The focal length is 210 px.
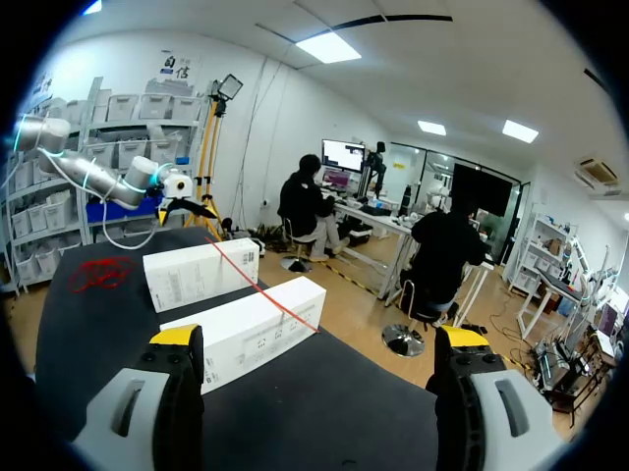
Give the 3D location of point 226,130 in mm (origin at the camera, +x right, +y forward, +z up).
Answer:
(-1143, 2096, 1348)

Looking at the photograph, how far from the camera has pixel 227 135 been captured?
2148 millimetres

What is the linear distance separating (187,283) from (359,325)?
1442 millimetres

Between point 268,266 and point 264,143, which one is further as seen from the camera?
point 264,143

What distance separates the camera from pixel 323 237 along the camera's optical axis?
7.665 feet

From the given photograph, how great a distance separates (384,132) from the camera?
5164 millimetres

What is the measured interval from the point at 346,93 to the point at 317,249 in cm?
309.2

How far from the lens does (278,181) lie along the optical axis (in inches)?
121.15

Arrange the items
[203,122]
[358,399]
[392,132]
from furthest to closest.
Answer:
[392,132], [203,122], [358,399]

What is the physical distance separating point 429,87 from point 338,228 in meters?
2.547

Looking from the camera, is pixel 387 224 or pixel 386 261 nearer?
pixel 387 224

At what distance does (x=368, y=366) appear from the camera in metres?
0.330

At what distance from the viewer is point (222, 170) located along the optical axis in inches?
90.14

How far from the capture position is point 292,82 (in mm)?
2484

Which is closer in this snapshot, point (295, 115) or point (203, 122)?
point (203, 122)

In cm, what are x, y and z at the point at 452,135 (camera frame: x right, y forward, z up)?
(301.8, 356.5, 237.0)

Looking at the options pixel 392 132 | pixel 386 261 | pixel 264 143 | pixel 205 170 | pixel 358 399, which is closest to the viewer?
pixel 358 399

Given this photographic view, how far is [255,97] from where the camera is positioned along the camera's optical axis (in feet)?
7.157

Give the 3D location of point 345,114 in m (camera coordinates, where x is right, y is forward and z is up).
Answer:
(0.522, 3.654, 2.567)

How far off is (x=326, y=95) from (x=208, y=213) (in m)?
3.626

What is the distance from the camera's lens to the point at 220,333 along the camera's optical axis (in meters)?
0.221

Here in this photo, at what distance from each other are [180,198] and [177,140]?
4.315 feet

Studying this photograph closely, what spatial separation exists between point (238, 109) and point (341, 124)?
89.13 inches
